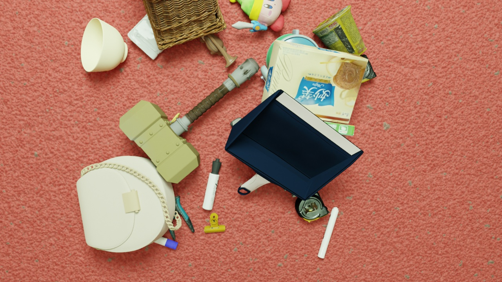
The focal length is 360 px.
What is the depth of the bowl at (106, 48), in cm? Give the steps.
Edge pixels: (97, 17), (97, 71)
Physical span ~ 12.3 cm
Span in pixels = 71 - 17 = 54 px
Depth = focal length * physical span / span in pixels = 360 * 12.3 / 54 = 82.0 cm
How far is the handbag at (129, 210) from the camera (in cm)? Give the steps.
Edge pixels: (79, 205), (175, 205)
Physical span ~ 22.2 cm
Span in pixels = 175 - 79 = 96 px
Depth = focal length * physical span / span in pixels = 360 * 22.2 / 96 = 83.2 cm
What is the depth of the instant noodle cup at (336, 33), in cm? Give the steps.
Edge pixels: (333, 14), (360, 55)
Physical span ~ 11.5 cm
Span in pixels = sqrt((360 - 333)**2 + (55 - 14)**2) = 49 px
Depth = focal length * physical span / span in pixels = 360 * 11.5 / 49 = 84.5 cm
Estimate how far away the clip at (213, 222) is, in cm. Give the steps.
Edge pixels: (204, 228), (225, 228)
Physical span ~ 5.3 cm
Span in pixels = 225 - 204 = 21 px
Depth = focal length * physical span / span in pixels = 360 * 5.3 / 21 = 90.9 cm
